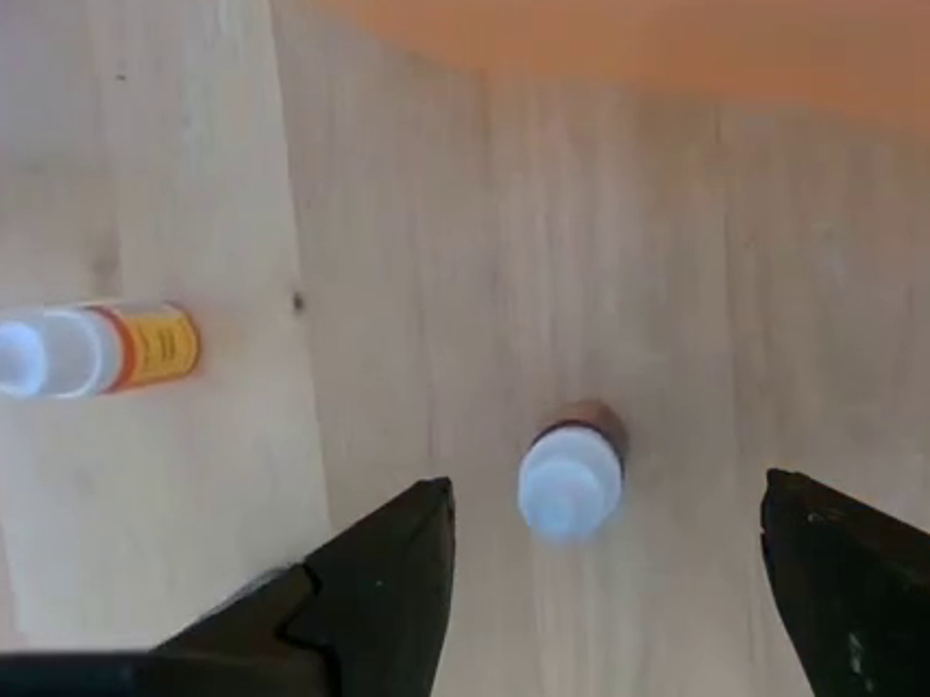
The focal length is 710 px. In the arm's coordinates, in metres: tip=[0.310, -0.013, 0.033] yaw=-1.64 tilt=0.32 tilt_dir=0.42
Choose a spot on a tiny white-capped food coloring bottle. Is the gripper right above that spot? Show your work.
Tiny white-capped food coloring bottle: pixel (569, 482)
Going straight down, the gripper lands at: (605, 479)
Error right in the image ≈ -0.006 m
Error up in the image ≈ 0.000 m
Image right, in the arm's axes = (cos(yaw), sin(yaw)) = (cos(-1.64), sin(-1.64)) = (-0.069, -0.998)
Image up, in the arm's axes = (-sin(yaw), cos(yaw)) = (0.998, -0.069)
Move = error right × image right + error up × image up = -0.006 × (-0.069, -0.998) + 0.000 × (0.998, -0.069) = (0.000, 0.006) m
New position = tip + move = (0.310, -0.013) + (0.000, 0.006) = (0.310, -0.007) m
Length of the move = √(0.000² + 0.006²) = 0.006 m
Lined up (within 0.02 m)? 0.006 < 0.02, so yes
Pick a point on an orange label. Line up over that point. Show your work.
Orange label: pixel (160, 345)
Going straight down, the gripper lands at: (605, 479)
Error right in the image ≈ -0.099 m
Error up in the image ≈ 0.021 m
Image right, in the arm's axes = (cos(yaw), sin(yaw)) = (cos(-1.64), sin(-1.64)) = (-0.069, -0.998)
Image up, in the arm's axes = (-sin(yaw), cos(yaw)) = (0.998, -0.069)
Move = error right × image right + error up × image up = -0.099 × (-0.069, -0.998) + 0.021 × (0.998, -0.069) = (0.028, 0.097) m
New position = tip + move = (0.310, -0.013) + (0.028, 0.097) = (0.338, 0.084) m
Length of the move = √(0.028² + 0.097²) = 0.101 m
Lined up to begin with (within 0.02 m)? 0.101 ≥ 0.02, so no
